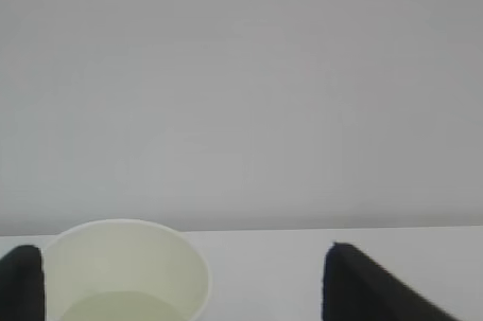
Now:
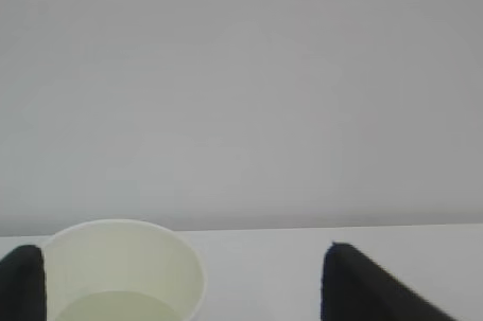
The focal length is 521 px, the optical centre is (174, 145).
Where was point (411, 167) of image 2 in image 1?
[415, 169]
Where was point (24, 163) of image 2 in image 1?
[29, 163]
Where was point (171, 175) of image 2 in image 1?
[175, 175]
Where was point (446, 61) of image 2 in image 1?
[451, 63]
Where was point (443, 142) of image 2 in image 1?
[447, 143]
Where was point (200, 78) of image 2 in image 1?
[204, 79]
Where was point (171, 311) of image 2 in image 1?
[175, 312]
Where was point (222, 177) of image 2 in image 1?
[226, 177]
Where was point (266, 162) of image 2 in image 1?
[270, 163]
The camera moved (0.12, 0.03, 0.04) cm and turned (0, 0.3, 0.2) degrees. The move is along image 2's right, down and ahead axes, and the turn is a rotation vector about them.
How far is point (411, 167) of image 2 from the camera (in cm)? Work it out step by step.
Match in image 1: (415, 169)
Lens distortion: small
Without the rotation = (415, 169) rotated by (0, -0.3, -0.2) degrees = (412, 168)
Disparity in x = 412 - 411 = 1 px, too small to triangulate
Depth by eye ≈ 49.8 cm
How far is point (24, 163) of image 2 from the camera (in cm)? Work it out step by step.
Match in image 1: (29, 163)
Lens distortion: small
Without the rotation = (29, 163) rotated by (0, -0.3, -0.2) degrees = (26, 164)
Disparity in x = 26 - 24 = 2 px, too small to triangulate
Depth by eye ≈ 44.9 cm
